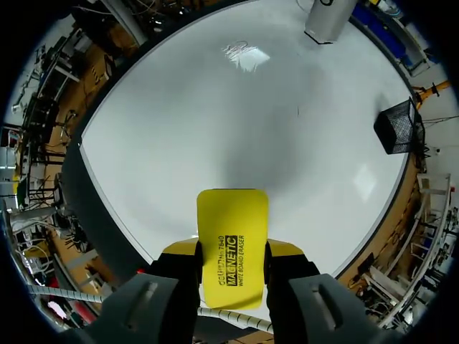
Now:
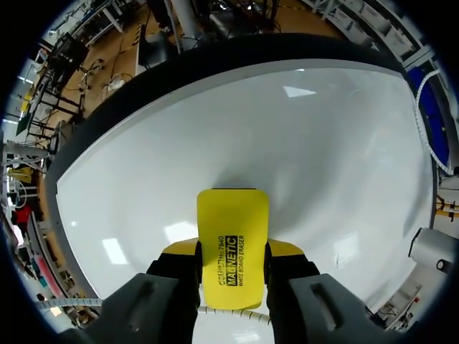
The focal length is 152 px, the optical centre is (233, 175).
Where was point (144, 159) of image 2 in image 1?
[168, 52]
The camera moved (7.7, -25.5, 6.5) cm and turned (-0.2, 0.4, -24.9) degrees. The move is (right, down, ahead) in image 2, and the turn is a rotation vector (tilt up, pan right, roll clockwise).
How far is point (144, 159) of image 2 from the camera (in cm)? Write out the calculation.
Match in image 1: (168, 52)
Lens distortion: too large to triangulate
Depth by eye ≈ 13.5 cm
